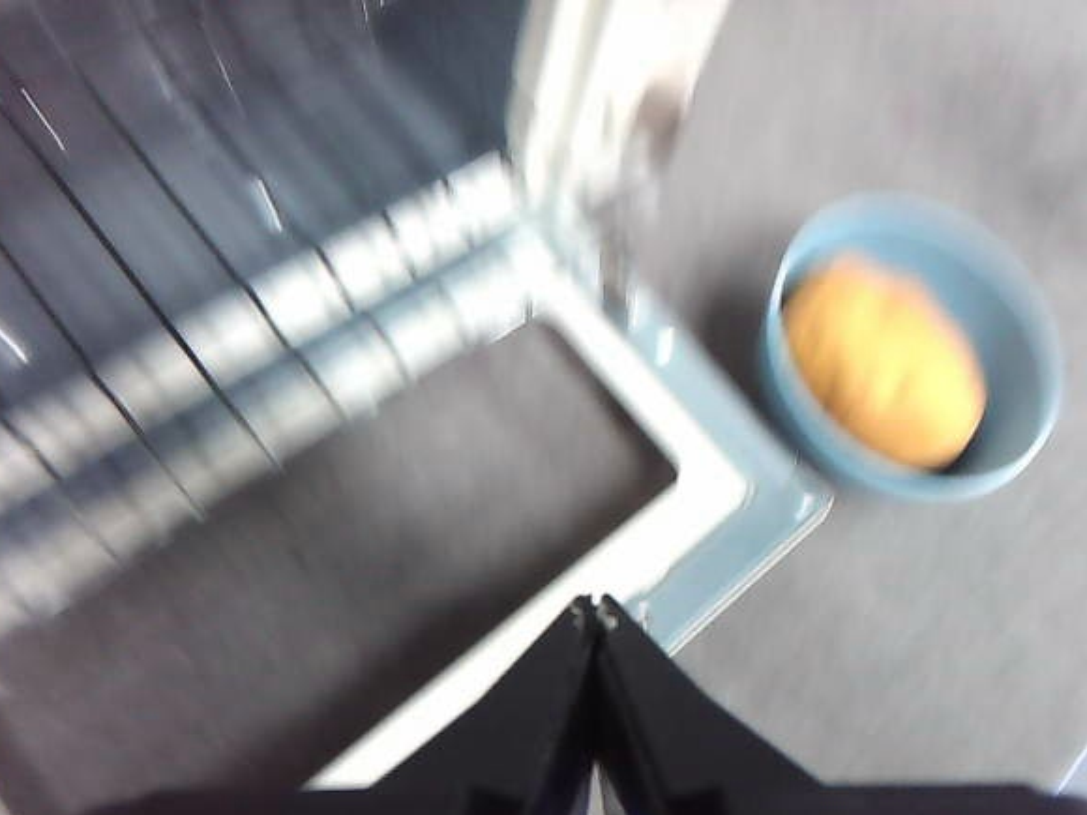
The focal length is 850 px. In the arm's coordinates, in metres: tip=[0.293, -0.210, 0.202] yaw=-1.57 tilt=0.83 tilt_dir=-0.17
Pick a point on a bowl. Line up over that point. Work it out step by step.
Bowl: pixel (1022, 319)
Spot straight below the gripper: (496, 781)
Gap right in the image ≈ 0.204 m
Gap up in the image ≈ 0.175 m
Image right, in the arm's axes = (cos(yaw), sin(yaw)) = (cos(-1.57), sin(-1.57)) = (0.001, -1.000)
Image up, in the arm's axes = (-sin(yaw), cos(yaw)) = (1.000, 0.001)
Move = gap right * image right + gap up * image up = 0.204 * (0.001, -1.000) + 0.175 * (1.000, 0.001) = (0.175, -0.204) m
Goal = tip + move = (0.293, -0.210) + (0.175, -0.204) = (0.468, -0.414) m
Distance to move = sqrt(0.175^2 + (-0.204)^2) = 0.269 m
Lined up before moving (within 0.02 m)? 0.269 >= 0.02, so no
